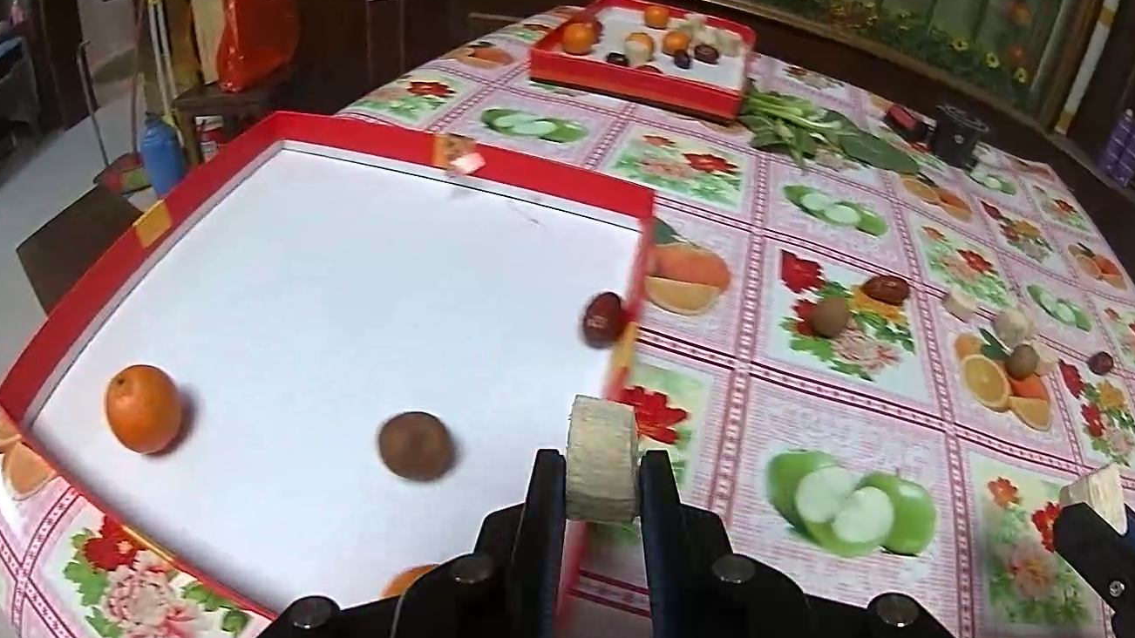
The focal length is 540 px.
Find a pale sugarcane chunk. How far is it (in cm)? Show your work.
Position in the image: (602, 459)
Edges: (566, 459), (638, 461)
Size in the image = sqrt((638 - 566)^2 + (461 - 459)^2) = 72 px
True size ≈ 1.6 cm
Depth = focal length * true size / size in the image = 540 * 1.6 / 72 = 12.0 cm
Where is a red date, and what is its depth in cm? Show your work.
Position in the image: (603, 316)
Edges: (590, 347), (616, 294)
Size in the image = sqrt((616 - 590)^2 + (347 - 294)^2) = 59 px
True size ≈ 2.4 cm
Depth = focal length * true size / size in the image = 540 * 2.4 / 59 = 22.0 cm
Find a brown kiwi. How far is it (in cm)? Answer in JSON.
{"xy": [416, 444], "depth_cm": 15.4}
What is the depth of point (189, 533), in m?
0.130
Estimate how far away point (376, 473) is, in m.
0.164
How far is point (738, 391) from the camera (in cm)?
22.2
